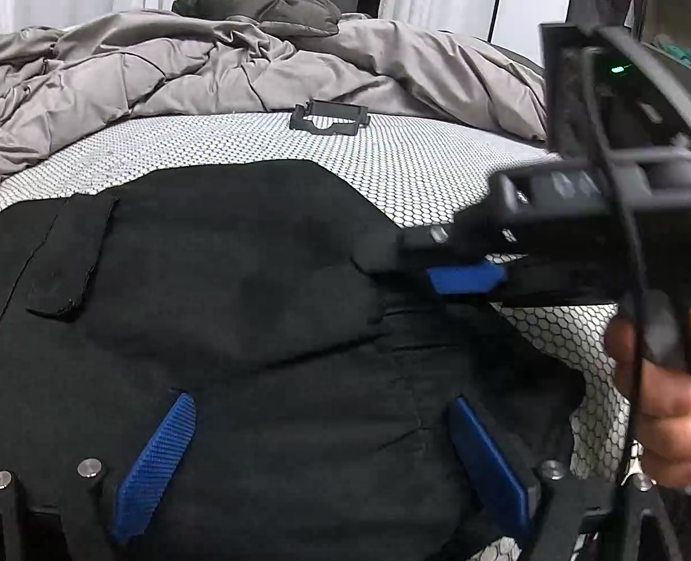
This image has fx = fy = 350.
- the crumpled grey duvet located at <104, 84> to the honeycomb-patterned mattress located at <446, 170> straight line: 55 centimeters.
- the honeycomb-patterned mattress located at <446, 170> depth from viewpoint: 42 centimeters.
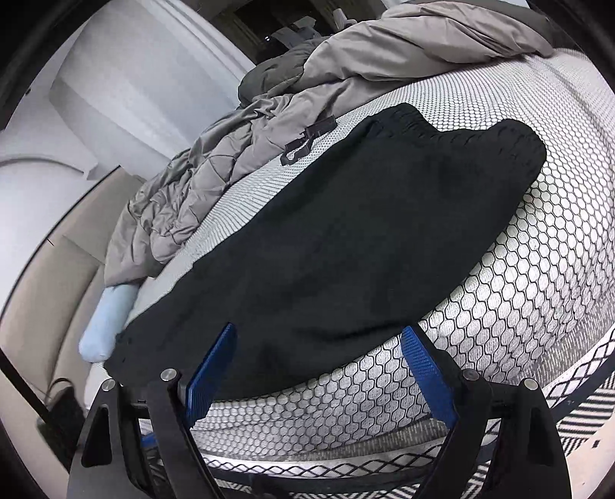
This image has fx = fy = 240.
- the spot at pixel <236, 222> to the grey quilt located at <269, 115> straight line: 37 centimeters.
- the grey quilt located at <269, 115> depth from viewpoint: 62 centimeters.
